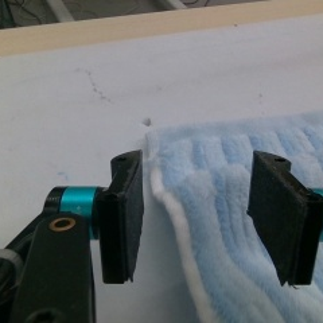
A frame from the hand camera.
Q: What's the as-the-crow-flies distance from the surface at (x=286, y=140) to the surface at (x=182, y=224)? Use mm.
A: roughly 94 millimeters
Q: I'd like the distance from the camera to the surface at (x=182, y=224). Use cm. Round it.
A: Somewhere near 12 centimeters.
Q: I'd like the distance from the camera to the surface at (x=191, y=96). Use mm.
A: Its depth is about 196 millimeters.
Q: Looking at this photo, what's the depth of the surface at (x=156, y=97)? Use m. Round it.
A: The depth is 0.19 meters.
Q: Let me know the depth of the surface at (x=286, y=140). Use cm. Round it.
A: Somewhere near 17 centimeters.
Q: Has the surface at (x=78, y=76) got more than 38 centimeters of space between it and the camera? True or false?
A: false
